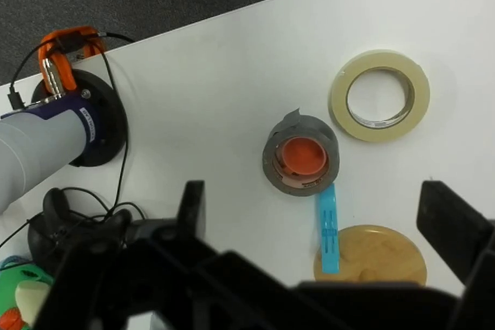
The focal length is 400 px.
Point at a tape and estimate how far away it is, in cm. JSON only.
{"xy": [386, 129], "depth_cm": 52.6}
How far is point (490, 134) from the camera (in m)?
0.51
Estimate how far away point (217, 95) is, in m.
0.58
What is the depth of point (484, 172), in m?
0.53
